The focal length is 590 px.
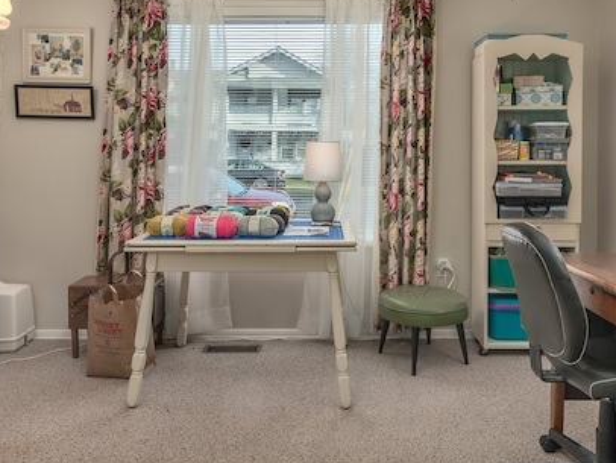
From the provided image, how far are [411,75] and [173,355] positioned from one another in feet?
7.40

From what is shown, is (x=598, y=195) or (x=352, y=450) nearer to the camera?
(x=352, y=450)

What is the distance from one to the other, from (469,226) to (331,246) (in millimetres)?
1493

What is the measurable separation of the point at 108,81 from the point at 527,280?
3.03 m

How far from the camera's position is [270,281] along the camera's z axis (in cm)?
398

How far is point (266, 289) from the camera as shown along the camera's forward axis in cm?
399

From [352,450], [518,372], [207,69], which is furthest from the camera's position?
[207,69]

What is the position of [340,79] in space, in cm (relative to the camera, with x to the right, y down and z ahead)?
(21, -96, 375)

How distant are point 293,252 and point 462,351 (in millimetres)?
1347

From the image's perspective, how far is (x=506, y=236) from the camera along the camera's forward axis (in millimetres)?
1956

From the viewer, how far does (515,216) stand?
348cm

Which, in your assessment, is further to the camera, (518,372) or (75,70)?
(75,70)

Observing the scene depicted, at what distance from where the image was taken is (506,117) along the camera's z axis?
362 centimetres

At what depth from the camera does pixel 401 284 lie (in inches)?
149

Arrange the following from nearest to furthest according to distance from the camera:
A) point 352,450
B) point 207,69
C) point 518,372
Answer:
point 352,450 → point 518,372 → point 207,69

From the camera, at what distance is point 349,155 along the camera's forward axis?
377cm

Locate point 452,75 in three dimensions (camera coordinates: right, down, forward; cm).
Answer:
(95, -102, 377)

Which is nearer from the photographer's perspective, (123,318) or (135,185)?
(123,318)

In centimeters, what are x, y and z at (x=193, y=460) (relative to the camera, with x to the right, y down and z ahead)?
(-43, 88, 239)

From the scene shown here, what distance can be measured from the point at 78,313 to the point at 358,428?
1898 millimetres

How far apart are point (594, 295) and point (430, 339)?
1.86 metres

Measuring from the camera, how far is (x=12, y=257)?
413cm

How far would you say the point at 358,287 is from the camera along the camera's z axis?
152 inches
